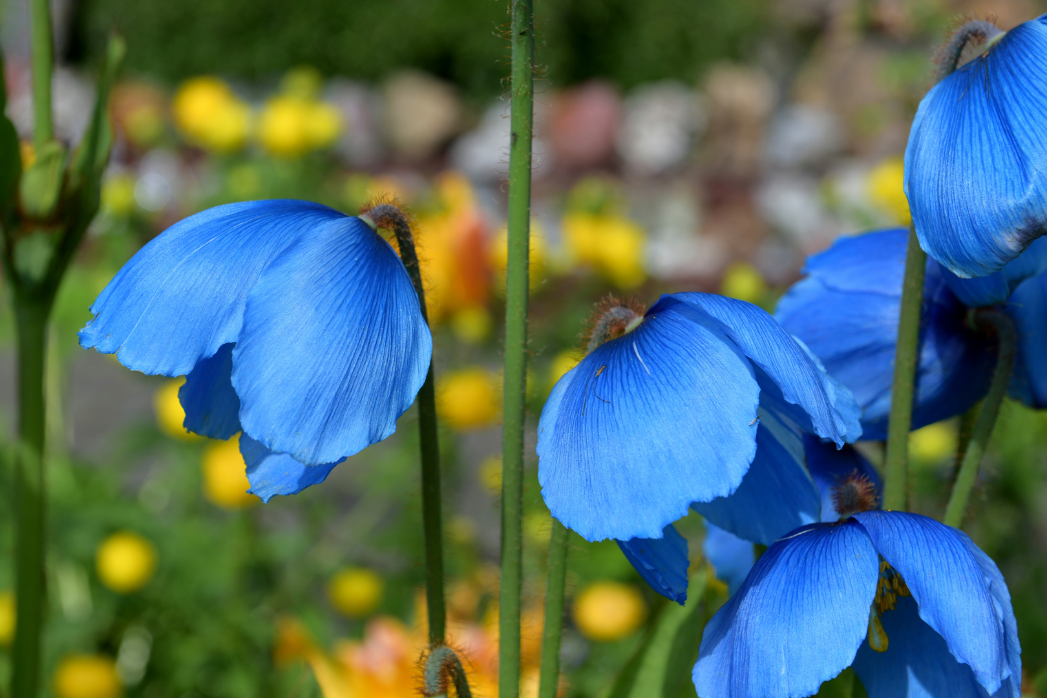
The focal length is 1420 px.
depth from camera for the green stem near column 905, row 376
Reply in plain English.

The distance from the camera to the green stem near column 905, row 376 is 0.332 meters.

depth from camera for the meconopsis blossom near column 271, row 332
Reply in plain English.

The distance from the camera to the meconopsis blossom near column 271, row 332 is 0.290 meters.

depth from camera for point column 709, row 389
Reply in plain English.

The distance from the camera to point column 709, row 389 is 0.289 meters.

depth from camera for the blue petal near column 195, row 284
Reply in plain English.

The distance from the camera to the blue petal near column 195, row 284 is 0.300 meters.

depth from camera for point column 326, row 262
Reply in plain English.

The distance from the camera to point column 326, row 262 is 0.301 meters.

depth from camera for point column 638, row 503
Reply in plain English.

The distance from the camera to point column 638, row 503 is 0.283 meters.

